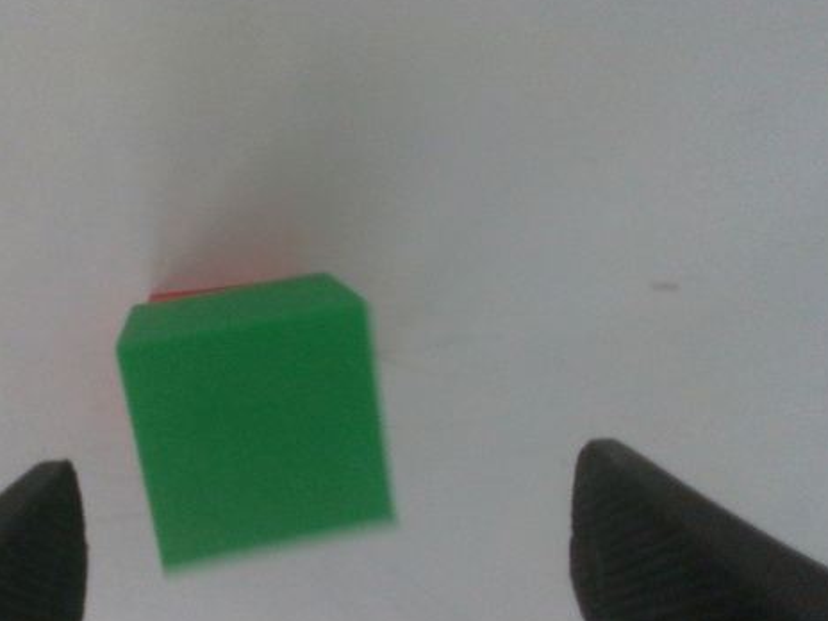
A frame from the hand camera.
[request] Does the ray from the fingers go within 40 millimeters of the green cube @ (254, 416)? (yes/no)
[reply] Yes.
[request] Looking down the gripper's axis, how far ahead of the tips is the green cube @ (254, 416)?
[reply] 3.3 centimeters.
